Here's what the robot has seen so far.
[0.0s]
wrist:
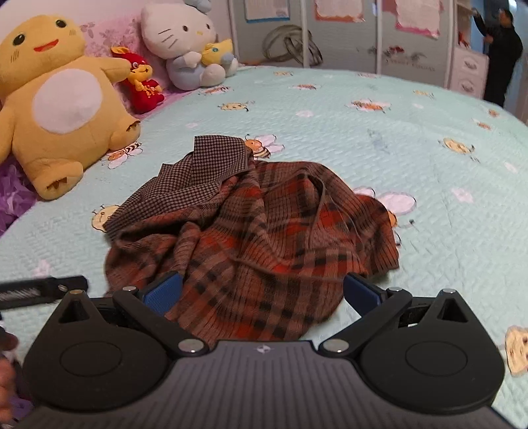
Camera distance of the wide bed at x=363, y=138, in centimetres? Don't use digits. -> Fifty-six centimetres.
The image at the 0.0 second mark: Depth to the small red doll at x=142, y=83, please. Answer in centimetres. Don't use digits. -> Eighty-five centimetres.
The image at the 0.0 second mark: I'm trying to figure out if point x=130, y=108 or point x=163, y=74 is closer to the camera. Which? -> Point x=130, y=108.
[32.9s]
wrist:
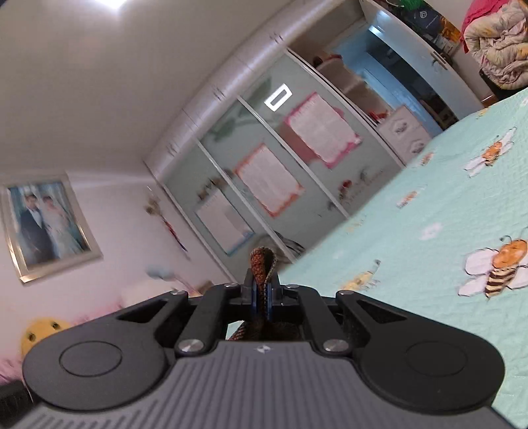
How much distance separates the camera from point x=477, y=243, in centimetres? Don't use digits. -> Twenty-five centimetres.
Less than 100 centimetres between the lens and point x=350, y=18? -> No.
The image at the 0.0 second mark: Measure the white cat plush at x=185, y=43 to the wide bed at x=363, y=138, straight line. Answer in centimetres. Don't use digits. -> Ninety-six centimetres.
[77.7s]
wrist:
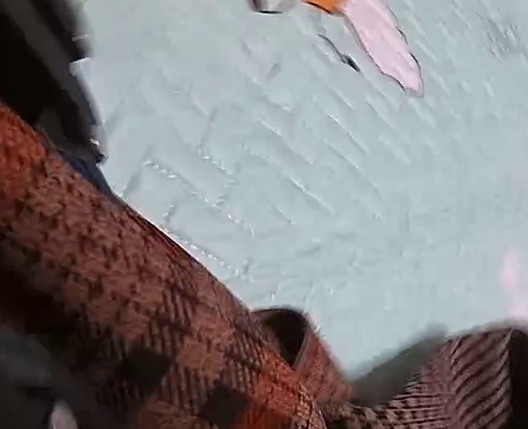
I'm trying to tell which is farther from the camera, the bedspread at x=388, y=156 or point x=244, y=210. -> The bedspread at x=388, y=156.
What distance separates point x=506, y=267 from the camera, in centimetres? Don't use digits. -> Forty centimetres.
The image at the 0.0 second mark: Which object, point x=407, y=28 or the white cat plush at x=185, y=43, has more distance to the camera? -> Point x=407, y=28.
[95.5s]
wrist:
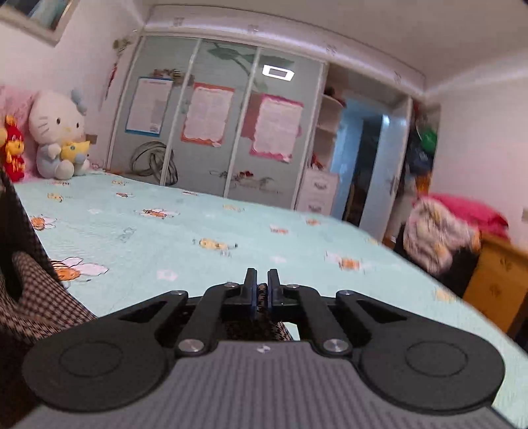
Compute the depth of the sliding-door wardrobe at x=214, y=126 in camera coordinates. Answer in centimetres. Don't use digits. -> Two hundred twenty-seven centimetres.
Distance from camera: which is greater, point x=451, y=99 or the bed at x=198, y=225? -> Point x=451, y=99.
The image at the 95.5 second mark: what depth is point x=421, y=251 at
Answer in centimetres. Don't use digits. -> One hundred thirty-five centimetres.
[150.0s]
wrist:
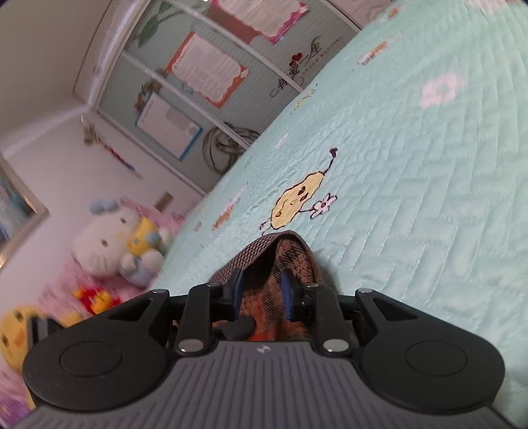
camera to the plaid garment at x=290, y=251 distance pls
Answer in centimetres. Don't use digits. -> Fifteen centimetres.
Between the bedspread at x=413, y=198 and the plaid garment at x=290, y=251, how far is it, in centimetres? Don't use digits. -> Eight centimetres.
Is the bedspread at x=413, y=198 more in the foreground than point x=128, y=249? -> Yes.
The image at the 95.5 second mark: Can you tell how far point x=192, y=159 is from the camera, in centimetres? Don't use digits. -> Two hundred thirty-two centimetres.
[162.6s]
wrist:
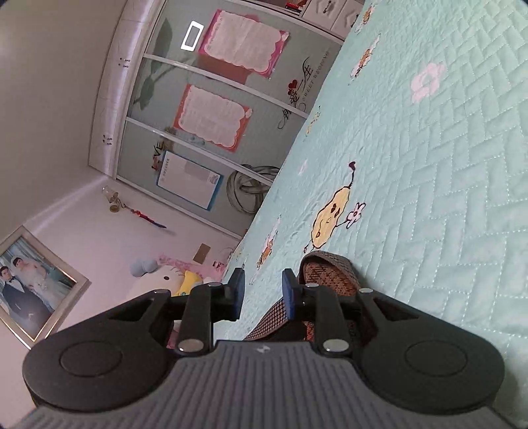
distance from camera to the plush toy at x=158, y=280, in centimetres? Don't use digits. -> One hundred thirty-one centimetres.
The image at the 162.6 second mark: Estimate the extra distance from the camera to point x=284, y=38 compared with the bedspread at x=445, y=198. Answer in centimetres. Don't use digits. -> One hundred thirty-seven centimetres.
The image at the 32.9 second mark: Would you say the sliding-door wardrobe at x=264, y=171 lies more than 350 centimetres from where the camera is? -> No.
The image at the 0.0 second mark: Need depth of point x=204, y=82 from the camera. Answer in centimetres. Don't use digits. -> One hundred six centimetres.
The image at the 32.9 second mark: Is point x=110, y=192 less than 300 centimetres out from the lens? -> Yes.
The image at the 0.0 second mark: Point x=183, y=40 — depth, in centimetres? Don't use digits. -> Ninety-one centimetres.
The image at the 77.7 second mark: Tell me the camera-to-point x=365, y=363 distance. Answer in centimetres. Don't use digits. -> Twenty-six centimetres.
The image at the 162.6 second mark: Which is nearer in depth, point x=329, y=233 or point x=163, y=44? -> Point x=329, y=233.
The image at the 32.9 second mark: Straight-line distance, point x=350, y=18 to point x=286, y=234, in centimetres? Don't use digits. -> Two hundred sixty centimetres.
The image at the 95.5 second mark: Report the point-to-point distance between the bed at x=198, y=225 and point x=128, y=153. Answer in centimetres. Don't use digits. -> One hundred ninety centimetres.
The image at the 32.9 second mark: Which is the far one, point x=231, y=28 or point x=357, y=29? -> Point x=357, y=29.
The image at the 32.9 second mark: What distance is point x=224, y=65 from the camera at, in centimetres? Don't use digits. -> Two hundred twenty-four centimetres.
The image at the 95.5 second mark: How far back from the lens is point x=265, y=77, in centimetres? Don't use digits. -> Two hundred nineteen centimetres.
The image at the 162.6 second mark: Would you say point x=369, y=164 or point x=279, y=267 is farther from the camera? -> Point x=279, y=267.
